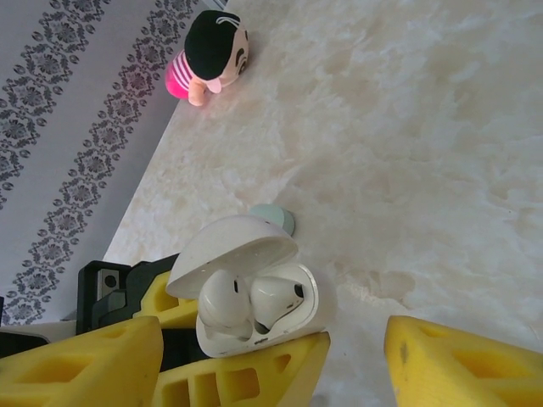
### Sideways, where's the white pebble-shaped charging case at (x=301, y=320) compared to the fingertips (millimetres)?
Right by 8 millimetres

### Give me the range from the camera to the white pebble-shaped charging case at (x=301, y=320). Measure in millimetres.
About 96 millimetres

